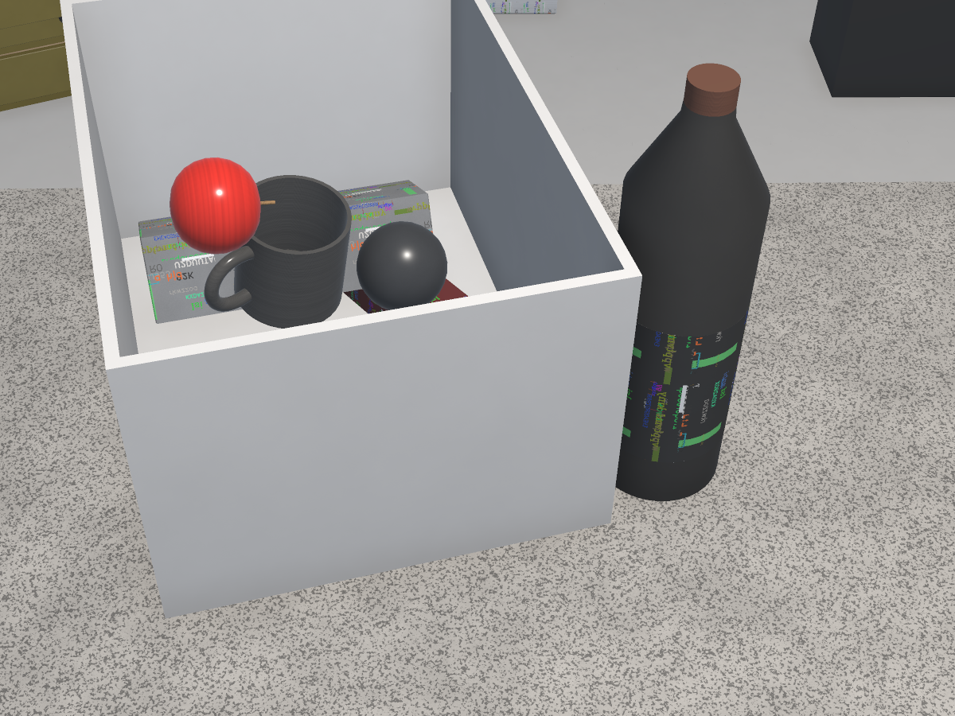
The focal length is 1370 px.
Compute the depth of the mug seen at 284,274 in camera coordinates. [inches]
36.8 in
Is the ball seen at 401,266 nearer the camera than the bottle seen at 689,286 is? Yes or no?
no
What's the 3D distance the bottle seen at 689,286 to the ball seen at 401,266 in inches?
9.6 in
Please determine how far apart the mug seen at 284,274 and the surface at 731,82 are. [inches]
13.3 in
